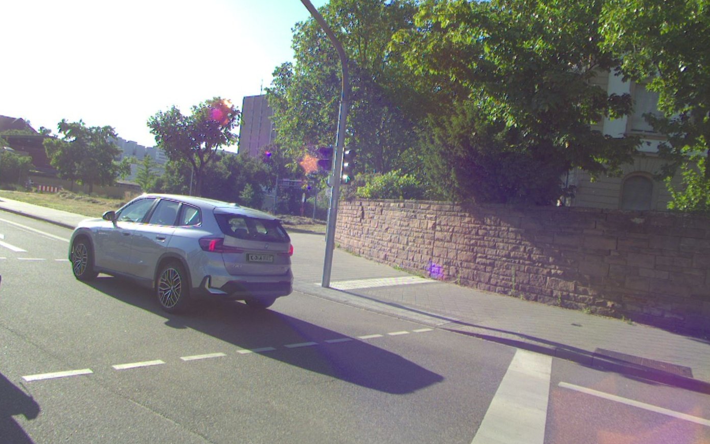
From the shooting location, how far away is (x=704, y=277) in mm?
10122

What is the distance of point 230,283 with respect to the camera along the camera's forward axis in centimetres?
653

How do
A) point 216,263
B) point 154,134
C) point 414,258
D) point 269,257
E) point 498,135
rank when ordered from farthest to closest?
point 154,134 > point 414,258 > point 498,135 > point 269,257 > point 216,263

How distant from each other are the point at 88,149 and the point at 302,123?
190 feet

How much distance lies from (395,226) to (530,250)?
571 centimetres

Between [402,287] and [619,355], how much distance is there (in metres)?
5.97

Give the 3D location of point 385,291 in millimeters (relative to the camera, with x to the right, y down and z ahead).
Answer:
(727, 1604, 12007)

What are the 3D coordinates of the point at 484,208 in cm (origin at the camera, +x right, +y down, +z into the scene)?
(361, -36, 1407)

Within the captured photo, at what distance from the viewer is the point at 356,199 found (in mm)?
21165

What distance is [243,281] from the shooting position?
21.5ft

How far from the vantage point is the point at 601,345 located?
27.6ft

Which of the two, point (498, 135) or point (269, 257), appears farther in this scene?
point (498, 135)

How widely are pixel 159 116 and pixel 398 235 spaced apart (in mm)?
38302

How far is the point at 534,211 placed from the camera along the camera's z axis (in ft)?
41.9

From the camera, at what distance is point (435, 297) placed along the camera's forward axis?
11784 millimetres

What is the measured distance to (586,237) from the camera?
38.7ft

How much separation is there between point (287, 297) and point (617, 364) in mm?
4814

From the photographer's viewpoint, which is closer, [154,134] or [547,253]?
[547,253]

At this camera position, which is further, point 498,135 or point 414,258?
point 414,258

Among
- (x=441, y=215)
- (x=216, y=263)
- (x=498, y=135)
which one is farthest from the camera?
(x=441, y=215)

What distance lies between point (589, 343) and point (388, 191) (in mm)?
12145

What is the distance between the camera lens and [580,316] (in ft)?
36.6

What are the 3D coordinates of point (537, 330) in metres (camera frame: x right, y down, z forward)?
(3.29, 1.87, 9.06)
